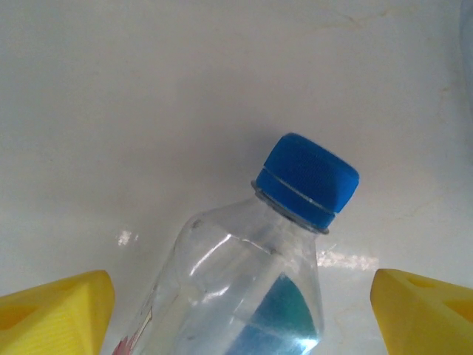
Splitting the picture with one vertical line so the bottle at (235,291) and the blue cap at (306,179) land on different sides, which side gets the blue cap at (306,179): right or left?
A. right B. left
A
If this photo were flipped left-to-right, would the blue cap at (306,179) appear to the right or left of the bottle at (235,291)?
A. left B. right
A
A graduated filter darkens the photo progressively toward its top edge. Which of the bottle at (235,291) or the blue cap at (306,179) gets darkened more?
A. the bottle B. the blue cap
B
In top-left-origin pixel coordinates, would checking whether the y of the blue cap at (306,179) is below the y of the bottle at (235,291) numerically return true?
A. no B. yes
B
